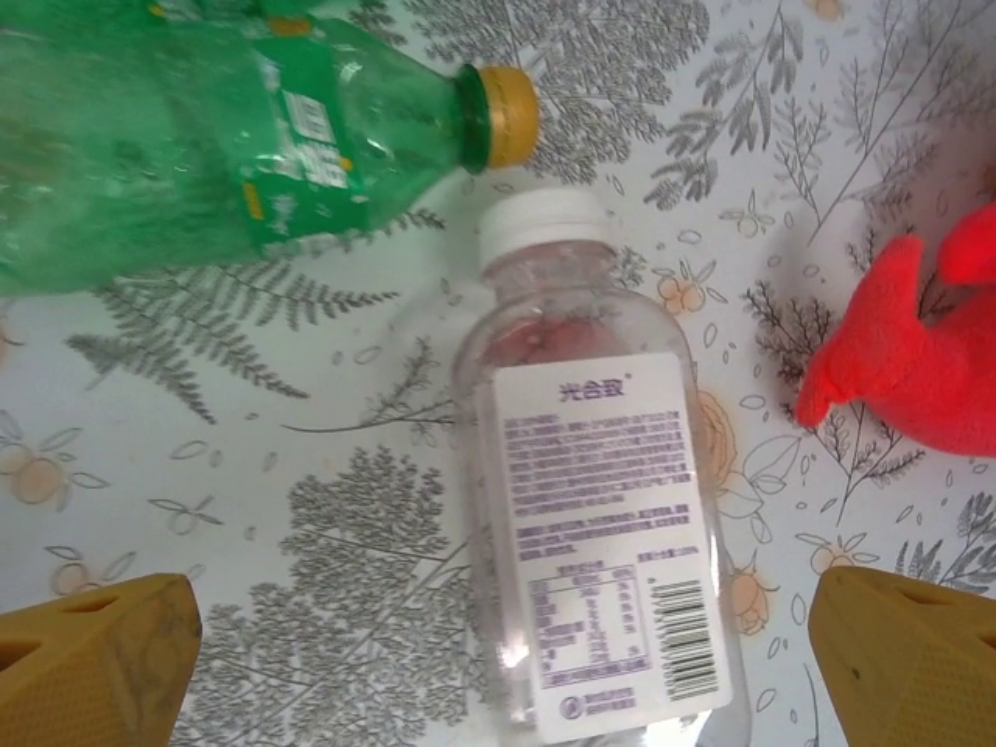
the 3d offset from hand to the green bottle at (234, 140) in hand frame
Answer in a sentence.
That's 2.5in left, 2.4in up and 3.3in forward.
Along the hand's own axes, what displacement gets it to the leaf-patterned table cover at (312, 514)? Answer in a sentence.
Go 2.2in left, 1.8in down and 3.1in forward.
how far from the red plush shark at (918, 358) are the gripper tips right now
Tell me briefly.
6.4in away.
